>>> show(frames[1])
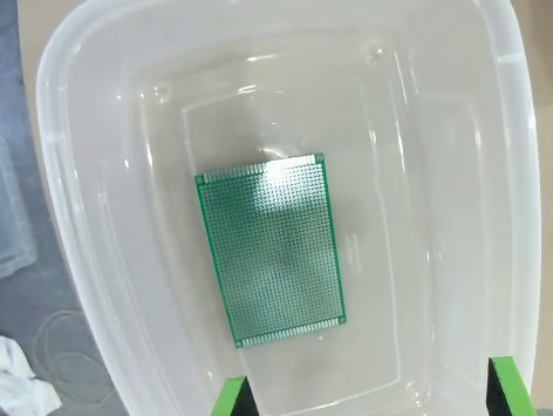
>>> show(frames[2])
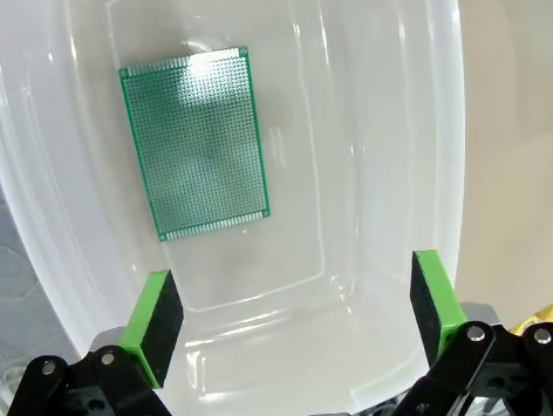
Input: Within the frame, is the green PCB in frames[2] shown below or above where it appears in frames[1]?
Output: Above.
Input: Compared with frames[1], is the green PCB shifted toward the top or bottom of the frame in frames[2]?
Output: Top.
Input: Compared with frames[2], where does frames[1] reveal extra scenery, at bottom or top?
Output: Top.
